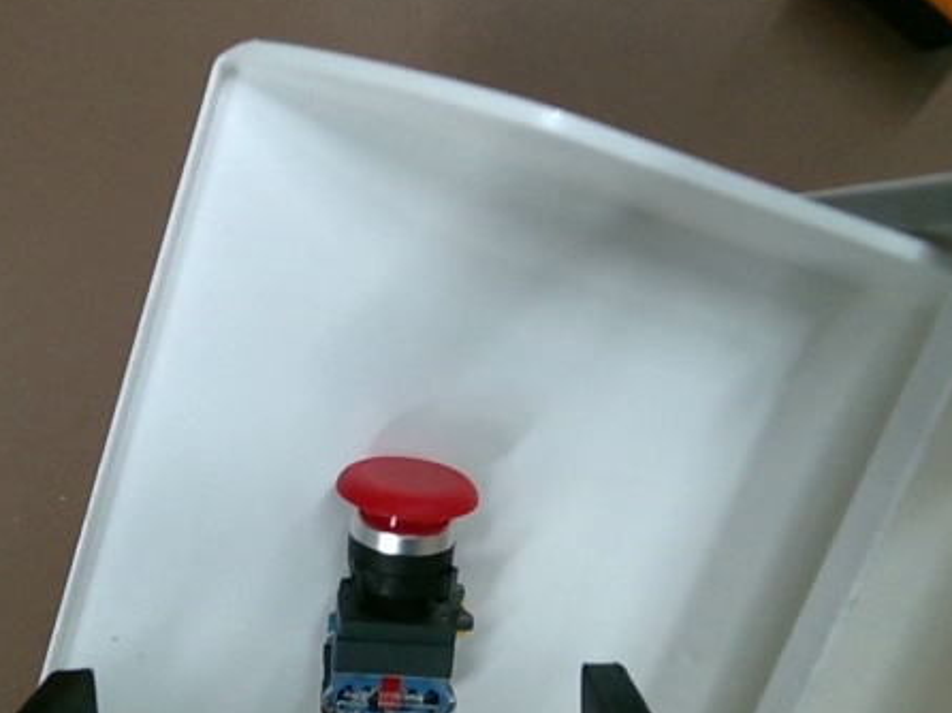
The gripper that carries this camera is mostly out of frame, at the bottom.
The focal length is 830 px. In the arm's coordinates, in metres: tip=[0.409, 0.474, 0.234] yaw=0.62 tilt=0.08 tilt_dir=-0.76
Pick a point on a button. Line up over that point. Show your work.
Button: at (400, 603)
Spot straight below the gripper: (347, 560)
Offset right in the image ≈ 0.015 m
Offset up in the image ≈ -0.010 m
Image right, in the arm's axes = (cos(yaw), sin(yaw)) = (cos(0.62), sin(0.62)) = (0.814, 0.581)
Image up, in the arm's axes = (-sin(yaw), cos(yaw)) = (-0.581, 0.814)
Move = offset right × image right + offset up × image up = 0.015 × (0.814, 0.581) + (-0.010) × (-0.581, 0.814) = (0.018, 0.001) m
Goal = tip + move = (0.409, 0.474) + (0.018, 0.001) = (0.427, 0.475) m
Length of the move = √(0.018² + 0.001²) = 0.018 m
Lined up before the move (within 0.02 m)? 0.018 < 0.02, so yes
